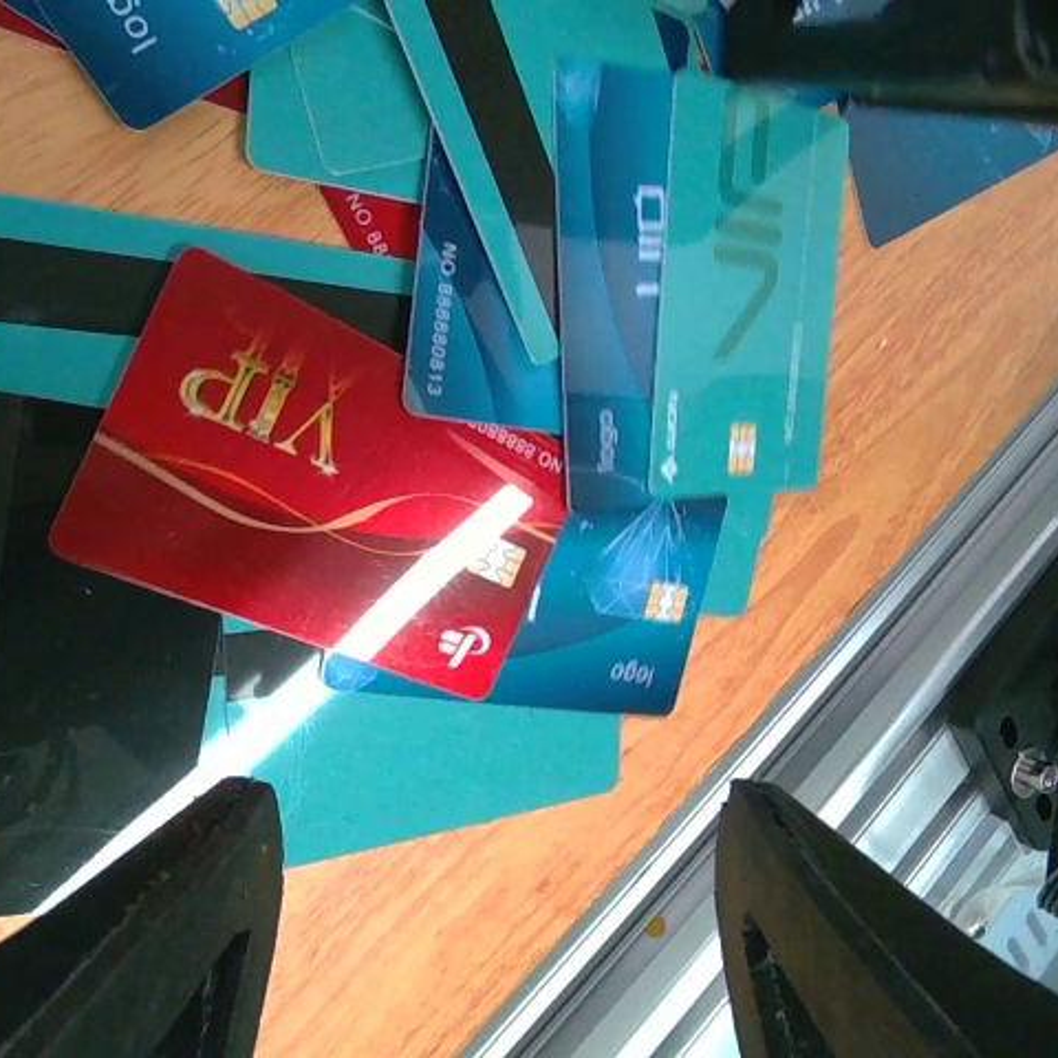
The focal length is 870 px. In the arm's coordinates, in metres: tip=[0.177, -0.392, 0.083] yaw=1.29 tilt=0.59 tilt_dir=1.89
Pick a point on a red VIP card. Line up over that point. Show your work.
Red VIP card: pixel (258, 483)
Where the gripper would land: (311, 662)
Offset right in the image ≈ -0.008 m
Offset up in the image ≈ 0.033 m
Image right, in the arm's axes = (cos(yaw), sin(yaw)) = (cos(1.29), sin(1.29)) = (0.277, 0.961)
Image up, in the arm's axes = (-sin(yaw), cos(yaw)) = (-0.961, 0.277)
Move = offset right × image right + offset up × image up = -0.008 × (0.277, 0.961) + 0.033 × (-0.961, 0.277) = (-0.034, 0.001) m
Target = tip + move = (0.177, -0.392) + (-0.034, 0.001) = (0.143, -0.391) m
Length of the move = √((-0.034)² + 0.001²) = 0.034 m
Lined up before moving (within 0.02 m)? 0.034 ≥ 0.02, so no
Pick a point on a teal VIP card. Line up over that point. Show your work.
Teal VIP card: pixel (757, 159)
Where the gripper would land: (311, 662)
Offset right in the image ≈ 0.097 m
Offset up in the image ≈ 0.100 m
Image right, in the arm's axes = (cos(yaw), sin(yaw)) = (cos(1.29), sin(1.29)) = (0.277, 0.961)
Image up, in the arm's axes = (-sin(yaw), cos(yaw)) = (-0.961, 0.277)
Move = offset right × image right + offset up × image up = 0.097 × (0.277, 0.961) + 0.100 × (-0.961, 0.277) = (-0.069, 0.121) m
Target = tip + move = (0.177, -0.392) + (-0.069, 0.121) = (0.108, -0.271) m
Length of the move = √((-0.069)² + 0.121²) = 0.139 m
Lined up before moving (within 0.02 m)? 0.139 ≥ 0.02, so no
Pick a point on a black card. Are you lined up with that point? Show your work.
Black card: pixel (23, 693)
Where the gripper would land: (311, 662)
Offset right in the image ≈ -0.047 m
Offset up in the image ≈ 0.001 m
Image right, in the arm's axes = (cos(yaw), sin(yaw)) = (cos(1.29), sin(1.29)) = (0.277, 0.961)
Image up, in the arm's axes = (-sin(yaw), cos(yaw)) = (-0.961, 0.277)
Move = offset right × image right + offset up × image up = -0.047 × (0.277, 0.961) + 0.001 × (-0.961, 0.277) = (-0.014, -0.045) m
Target = tip + move = (0.177, -0.392) + (-0.014, -0.045) = (0.163, -0.437) m
Length of the move = √((-0.014)² + (-0.045)²) = 0.047 m
Lined up (within 0.02 m)? 0.047 ≥ 0.02, so no
